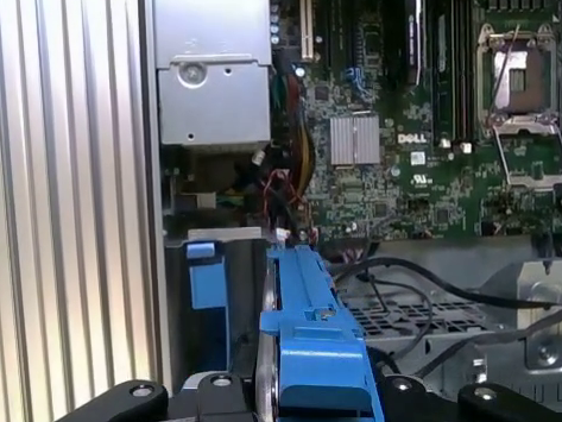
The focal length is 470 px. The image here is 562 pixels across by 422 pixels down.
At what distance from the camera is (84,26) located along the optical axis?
426 mm

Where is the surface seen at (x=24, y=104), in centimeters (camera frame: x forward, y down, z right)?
(42.4, -9.9, -23.8)

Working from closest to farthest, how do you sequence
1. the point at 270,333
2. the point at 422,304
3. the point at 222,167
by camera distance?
1. the point at 270,333
2. the point at 222,167
3. the point at 422,304

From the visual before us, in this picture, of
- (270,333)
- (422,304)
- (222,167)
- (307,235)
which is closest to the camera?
(270,333)

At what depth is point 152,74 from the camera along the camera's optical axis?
10.52 inches

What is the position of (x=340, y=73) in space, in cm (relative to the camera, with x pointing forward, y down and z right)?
(42.9, -12.5, 5.4)

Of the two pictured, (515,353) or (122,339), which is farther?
(122,339)

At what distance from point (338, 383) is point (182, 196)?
0.756ft

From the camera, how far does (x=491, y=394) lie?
0.357 feet

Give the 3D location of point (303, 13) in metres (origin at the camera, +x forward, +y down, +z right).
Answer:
(0.411, -0.172, 0.020)

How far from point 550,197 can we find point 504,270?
124 mm

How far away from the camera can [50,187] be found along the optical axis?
43.0cm

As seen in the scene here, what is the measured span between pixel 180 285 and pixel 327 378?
8.22 inches

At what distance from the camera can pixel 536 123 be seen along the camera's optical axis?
44.3 cm

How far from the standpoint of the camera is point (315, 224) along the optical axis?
0.44 m

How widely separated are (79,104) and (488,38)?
0.38 meters

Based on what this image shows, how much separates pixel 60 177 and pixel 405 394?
408 millimetres

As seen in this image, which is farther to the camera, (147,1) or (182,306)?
(182,306)

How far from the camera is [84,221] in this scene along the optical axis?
0.43 meters

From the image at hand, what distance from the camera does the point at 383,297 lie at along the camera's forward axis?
45.7 centimetres

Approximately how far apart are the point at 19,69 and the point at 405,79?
343 millimetres

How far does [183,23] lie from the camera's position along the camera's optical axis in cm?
26.8

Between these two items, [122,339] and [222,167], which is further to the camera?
[122,339]
